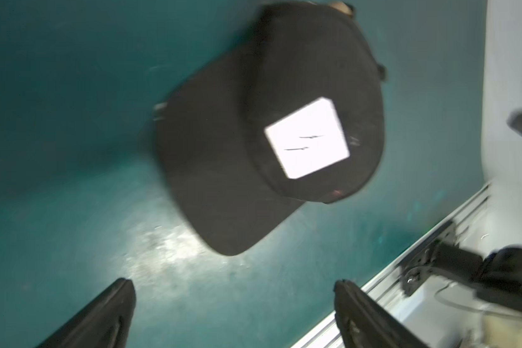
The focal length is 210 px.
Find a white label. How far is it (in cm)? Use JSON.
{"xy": [306, 138], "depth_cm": 16.6}
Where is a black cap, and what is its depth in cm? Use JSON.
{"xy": [271, 133], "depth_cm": 17.1}
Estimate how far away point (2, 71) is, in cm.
12.7
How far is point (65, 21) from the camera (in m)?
0.138
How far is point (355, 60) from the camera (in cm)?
15.2
